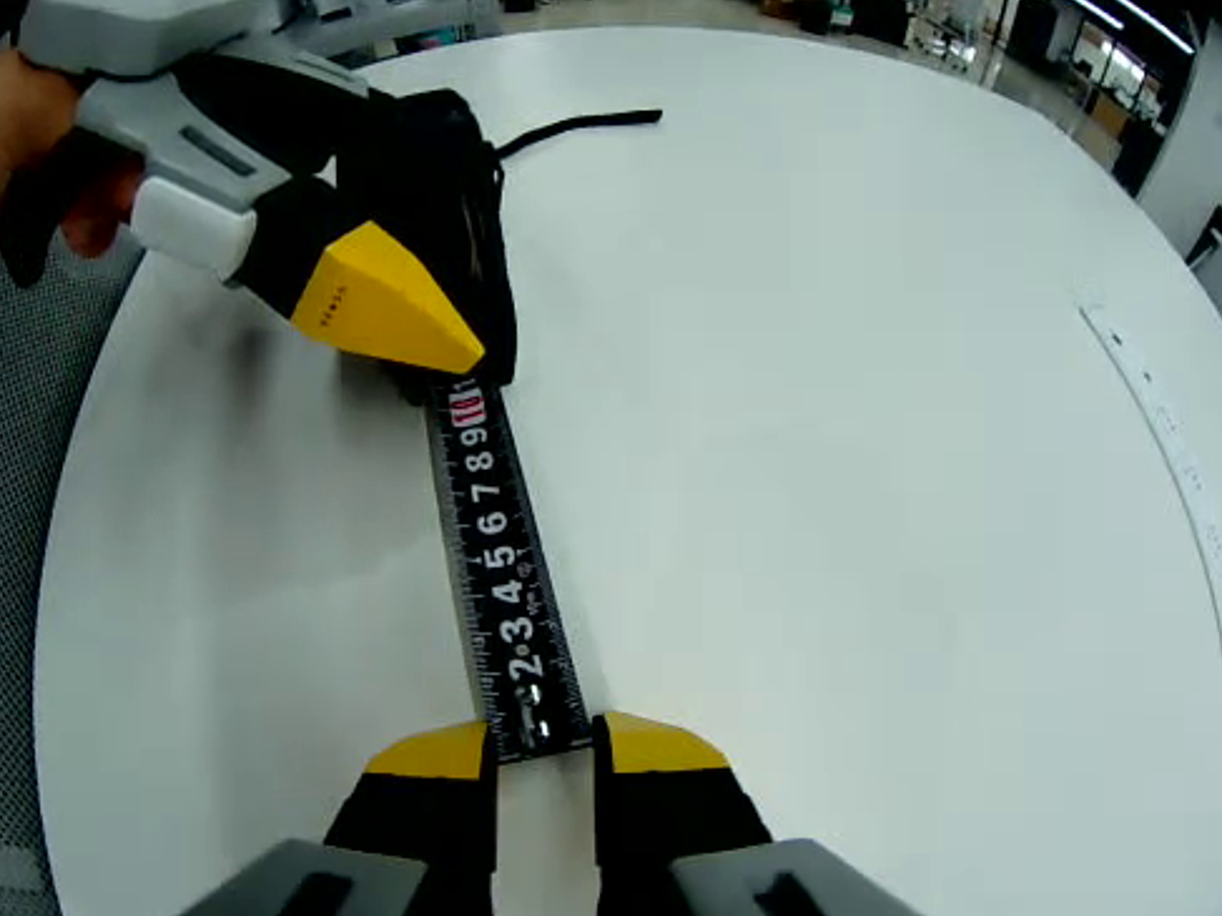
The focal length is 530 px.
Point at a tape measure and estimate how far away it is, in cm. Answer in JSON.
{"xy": [523, 676], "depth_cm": 11.7}
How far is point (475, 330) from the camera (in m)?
0.147
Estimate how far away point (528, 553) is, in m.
0.131
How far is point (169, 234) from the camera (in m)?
0.092
